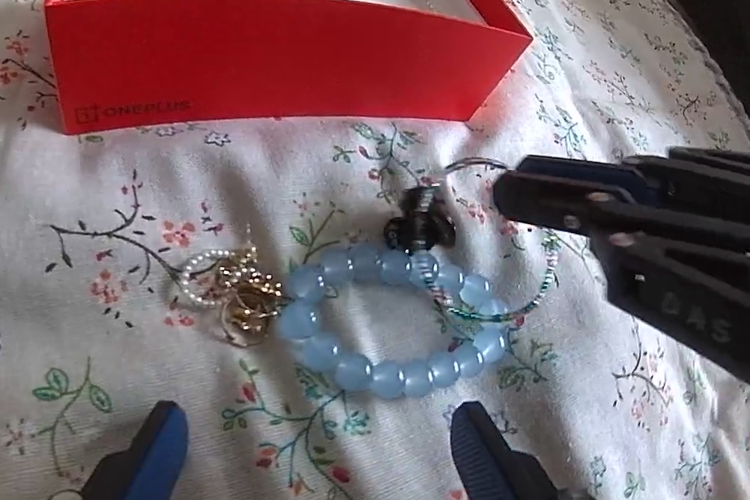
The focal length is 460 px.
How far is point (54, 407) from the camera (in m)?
0.108
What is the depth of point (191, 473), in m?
0.114
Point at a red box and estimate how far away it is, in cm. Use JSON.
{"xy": [276, 61], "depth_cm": 14.0}
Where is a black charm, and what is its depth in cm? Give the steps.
Pixel: (418, 221)
Edges: (411, 188), (422, 250)
Span in pixels = √((422 − 411)² + (250 − 188)²) = 63 px
True span ≈ 2.2 cm
Depth = focal length × true span / span in pixels = 460 × 2.2 / 63 = 16.1 cm
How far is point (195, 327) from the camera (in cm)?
12.9
